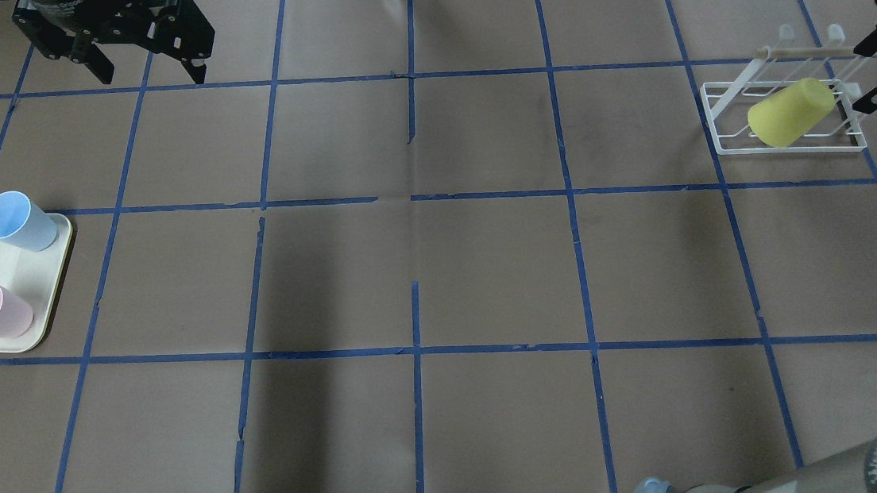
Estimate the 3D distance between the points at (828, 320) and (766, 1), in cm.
57.9
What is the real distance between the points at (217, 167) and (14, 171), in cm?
35.0
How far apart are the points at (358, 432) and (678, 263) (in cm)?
51.8
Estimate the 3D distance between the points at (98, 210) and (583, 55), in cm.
86.3
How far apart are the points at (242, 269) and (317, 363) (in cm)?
19.0
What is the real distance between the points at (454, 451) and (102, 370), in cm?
51.2
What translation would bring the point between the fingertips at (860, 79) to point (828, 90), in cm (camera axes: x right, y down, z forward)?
2.2, -0.4, 7.9
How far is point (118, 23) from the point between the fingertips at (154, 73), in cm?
9.4
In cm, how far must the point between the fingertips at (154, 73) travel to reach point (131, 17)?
9.9
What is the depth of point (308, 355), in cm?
79.1
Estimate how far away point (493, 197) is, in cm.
87.3
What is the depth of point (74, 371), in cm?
80.0
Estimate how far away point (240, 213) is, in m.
0.894
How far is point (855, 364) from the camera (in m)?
0.745
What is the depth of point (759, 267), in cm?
80.6
